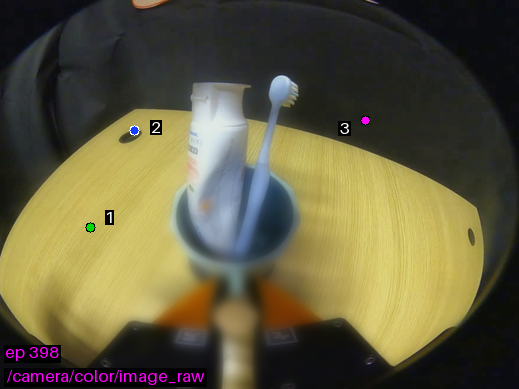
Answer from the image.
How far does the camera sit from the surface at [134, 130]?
0.342 metres
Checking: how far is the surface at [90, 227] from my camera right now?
0.185 metres
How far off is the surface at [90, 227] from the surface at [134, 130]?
0.281 metres
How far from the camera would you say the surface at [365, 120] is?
0.285 metres
